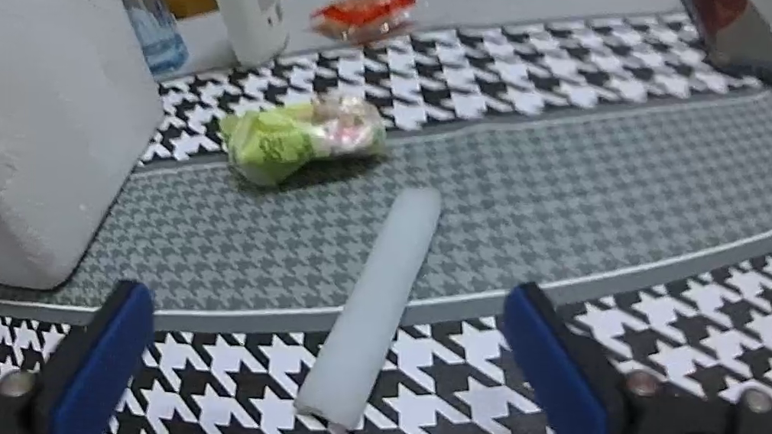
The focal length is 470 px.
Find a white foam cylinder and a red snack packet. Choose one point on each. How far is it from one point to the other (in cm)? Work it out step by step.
White foam cylinder: at (373, 309), depth ≈ 16.4 cm
Red snack packet: at (364, 13), depth ≈ 35.3 cm
Difference across the image ≈ 16.7 cm
Depth difference = 35.3 - 16.4 = 18.9 cm
Straight-line distance = √(difference across the image² + depth difference²) = √(16.7² + 18.9²) = 25.2 cm
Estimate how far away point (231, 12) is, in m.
0.34
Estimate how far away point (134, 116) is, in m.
0.30
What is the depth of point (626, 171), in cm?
19.8
